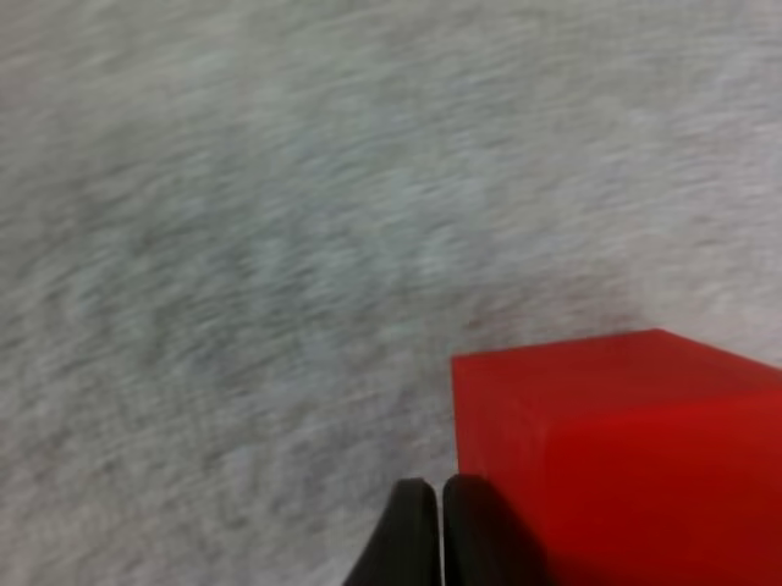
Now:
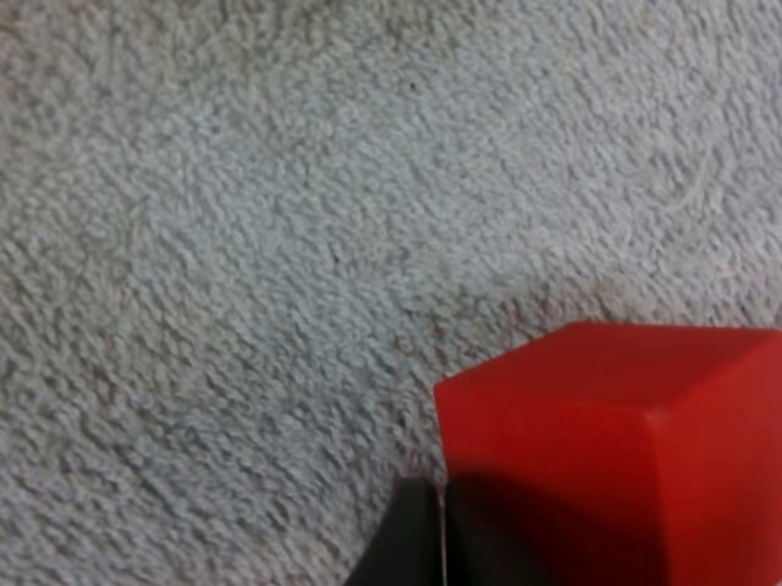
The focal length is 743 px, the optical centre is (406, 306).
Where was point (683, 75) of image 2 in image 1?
out of view
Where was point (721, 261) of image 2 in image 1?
out of view
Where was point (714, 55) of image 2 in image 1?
out of view
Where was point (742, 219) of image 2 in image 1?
out of view
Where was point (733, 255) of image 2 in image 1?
out of view
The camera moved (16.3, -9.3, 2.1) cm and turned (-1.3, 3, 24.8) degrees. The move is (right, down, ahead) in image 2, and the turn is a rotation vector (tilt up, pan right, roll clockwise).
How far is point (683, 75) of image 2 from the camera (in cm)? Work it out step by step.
Match in image 1: out of view, so can't triangulate
Estimated depth ≈ 13.0 cm
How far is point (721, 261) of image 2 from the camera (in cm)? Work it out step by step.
Match in image 1: out of view, so can't triangulate
Estimated depth ≈ 13.6 cm
